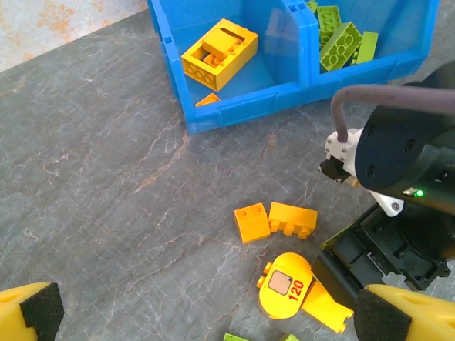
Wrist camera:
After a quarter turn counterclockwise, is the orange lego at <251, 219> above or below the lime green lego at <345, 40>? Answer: below
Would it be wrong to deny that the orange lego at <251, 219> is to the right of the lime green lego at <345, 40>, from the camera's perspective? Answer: no
